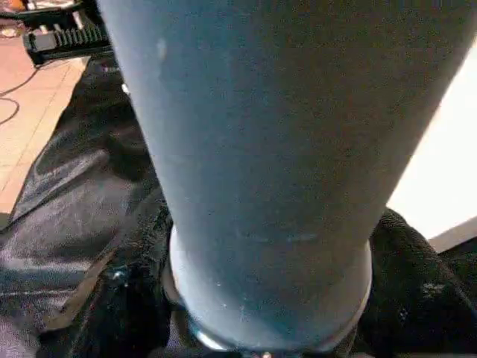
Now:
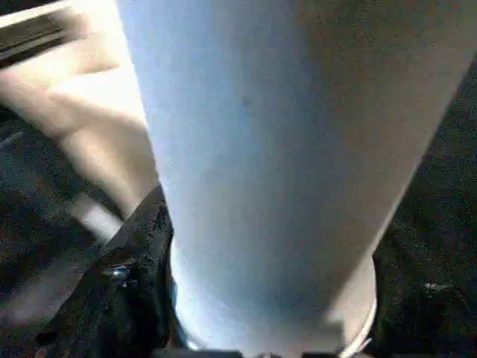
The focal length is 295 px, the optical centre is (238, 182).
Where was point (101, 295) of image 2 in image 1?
on the gripper
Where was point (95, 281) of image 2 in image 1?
on the gripper
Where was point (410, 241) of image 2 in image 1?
on the gripper
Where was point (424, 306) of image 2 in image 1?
on the gripper
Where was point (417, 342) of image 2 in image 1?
on the gripper
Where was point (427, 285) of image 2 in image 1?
on the gripper
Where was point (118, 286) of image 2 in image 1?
on the gripper
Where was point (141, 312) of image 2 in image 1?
on the gripper
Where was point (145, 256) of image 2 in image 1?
on the gripper
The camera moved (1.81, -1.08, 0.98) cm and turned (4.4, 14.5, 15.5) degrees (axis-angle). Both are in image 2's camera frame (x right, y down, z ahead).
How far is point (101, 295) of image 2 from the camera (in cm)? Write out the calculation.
In image 1: it moves with the camera, so can't triangulate
Depth ≈ 6.3 cm
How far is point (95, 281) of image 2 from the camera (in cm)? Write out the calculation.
In image 1: it moves with the camera, so can't triangulate
Depth ≈ 6.6 cm
